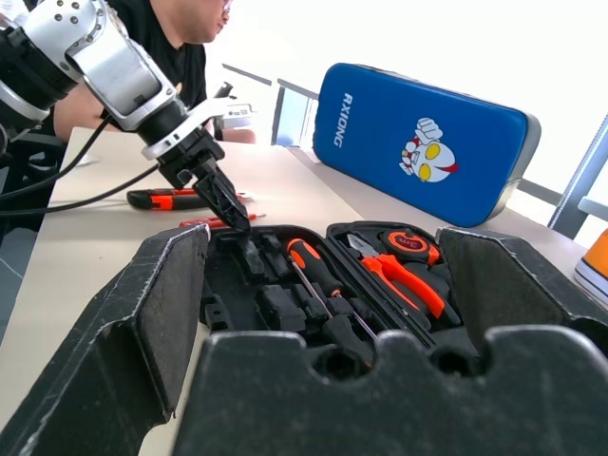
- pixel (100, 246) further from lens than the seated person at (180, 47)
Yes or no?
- No
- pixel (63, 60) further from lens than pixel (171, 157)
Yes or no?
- No
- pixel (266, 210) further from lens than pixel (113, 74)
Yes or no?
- Yes
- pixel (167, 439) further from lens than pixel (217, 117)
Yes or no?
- No
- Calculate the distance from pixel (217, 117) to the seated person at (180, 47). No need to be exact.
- Approximately 76 cm
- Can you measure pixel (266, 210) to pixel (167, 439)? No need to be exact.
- Approximately 34 cm
